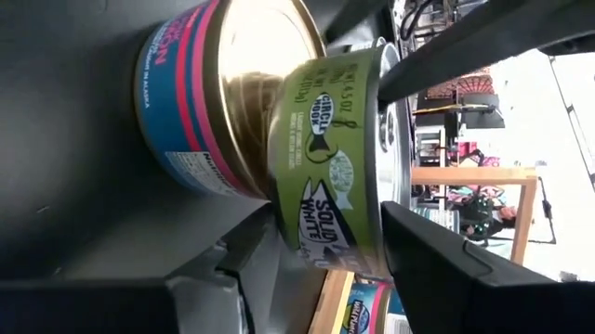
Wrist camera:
Operator: Tell me which of the green tin at pixel x=331, y=159 and the spot at x=577, y=205 sits nearer to the lens.
Robot: Looks like the green tin at pixel x=331, y=159.
Operator: Tell me which of the spot at x=479, y=259 and the spot at x=165, y=303 sits nearer to the lens.
Robot: Looks like the spot at x=165, y=303.
Operator: Tell me which of the spot at x=67, y=117 and the spot at x=174, y=224 sits nearer to the lens.
Robot: Looks like the spot at x=67, y=117.
Operator: Tell me which of the spot at x=433, y=235 and the spot at x=137, y=158 sits nearer to the lens.
Robot: Looks like the spot at x=433, y=235.
Operator: How long would a straight line from the green tin at pixel x=331, y=159 to the spot at x=174, y=224 be?
Robot: ~0.076 m
Operator: Straight-line distance, the spot at x=165, y=303 to the spot at x=67, y=117?
Robot: That's roughly 0.080 m.
